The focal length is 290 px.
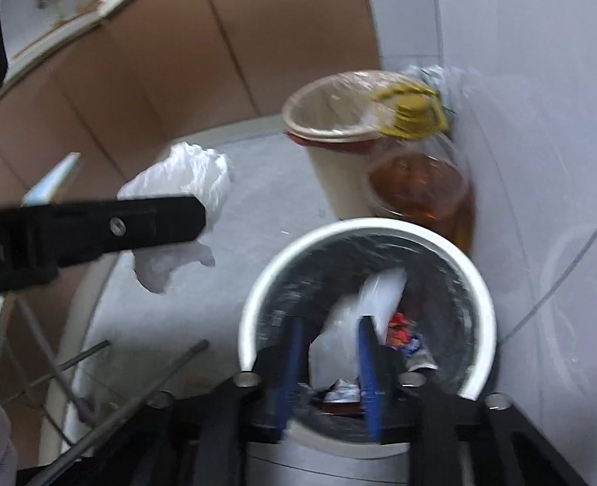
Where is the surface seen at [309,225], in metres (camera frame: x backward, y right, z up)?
(-0.699, 0.028, 0.042)

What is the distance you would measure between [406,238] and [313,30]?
27.74 inches

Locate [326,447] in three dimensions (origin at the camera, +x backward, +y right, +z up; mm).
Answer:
(-192, 19, -168)

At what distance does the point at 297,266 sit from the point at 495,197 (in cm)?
24.7

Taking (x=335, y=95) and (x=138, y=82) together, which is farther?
(x=138, y=82)

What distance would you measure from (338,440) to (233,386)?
17.6 cm

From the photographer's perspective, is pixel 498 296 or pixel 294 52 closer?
pixel 498 296

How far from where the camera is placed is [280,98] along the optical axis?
876mm

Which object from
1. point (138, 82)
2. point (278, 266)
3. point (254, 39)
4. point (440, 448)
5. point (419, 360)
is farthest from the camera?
point (138, 82)

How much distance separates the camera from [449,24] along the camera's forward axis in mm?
349

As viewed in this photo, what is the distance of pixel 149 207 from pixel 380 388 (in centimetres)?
9.0

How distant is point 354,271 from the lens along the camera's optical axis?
1.155ft

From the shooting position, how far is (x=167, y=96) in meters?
0.931

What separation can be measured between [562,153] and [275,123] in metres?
0.959

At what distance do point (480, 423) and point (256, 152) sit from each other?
1.015 meters

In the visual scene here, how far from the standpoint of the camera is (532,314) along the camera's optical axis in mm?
170

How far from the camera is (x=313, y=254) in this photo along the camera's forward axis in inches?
12.83

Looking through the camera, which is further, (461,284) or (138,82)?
(138,82)

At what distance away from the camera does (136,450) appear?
0.172 ft

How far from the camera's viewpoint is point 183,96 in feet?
3.037

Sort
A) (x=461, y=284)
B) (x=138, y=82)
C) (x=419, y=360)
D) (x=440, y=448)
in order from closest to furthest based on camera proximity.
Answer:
(x=440, y=448) < (x=461, y=284) < (x=419, y=360) < (x=138, y=82)

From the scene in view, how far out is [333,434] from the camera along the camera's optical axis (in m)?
0.209

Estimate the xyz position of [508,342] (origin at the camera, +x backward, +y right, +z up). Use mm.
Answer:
(-214, 204, -97)
